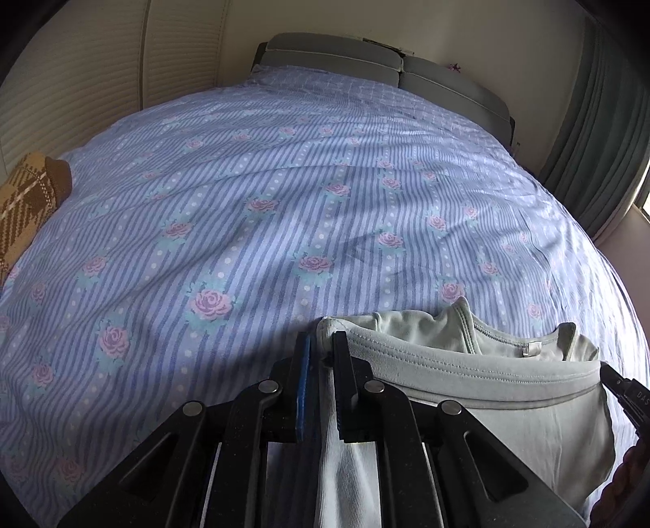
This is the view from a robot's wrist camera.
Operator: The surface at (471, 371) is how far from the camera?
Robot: The surface at (471, 371) sits about 0.109 m away.
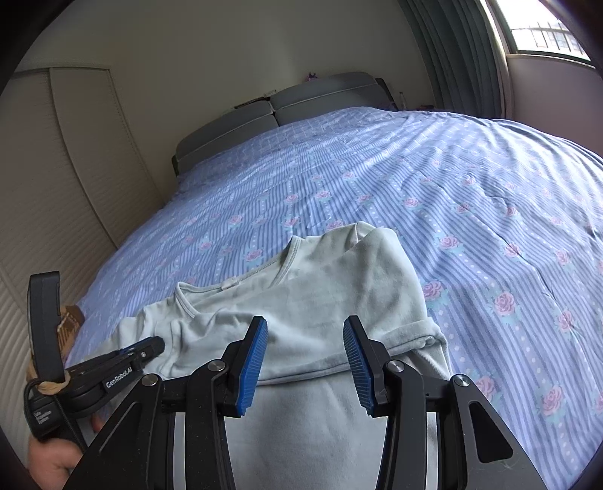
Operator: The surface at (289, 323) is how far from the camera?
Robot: The surface at (289, 323) sits about 0.185 m away.
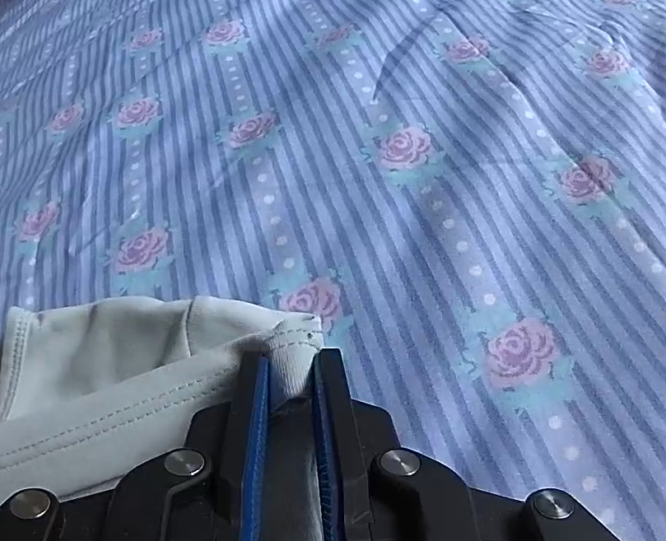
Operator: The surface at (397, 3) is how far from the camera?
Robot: The surface at (397, 3) sits about 0.239 m away.
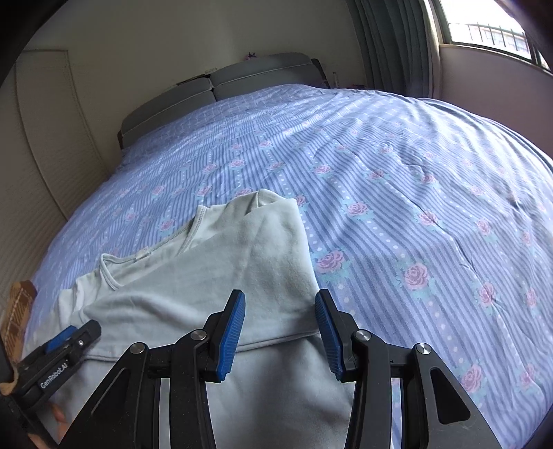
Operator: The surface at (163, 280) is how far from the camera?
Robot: The surface at (163, 280) sits about 0.171 m away.
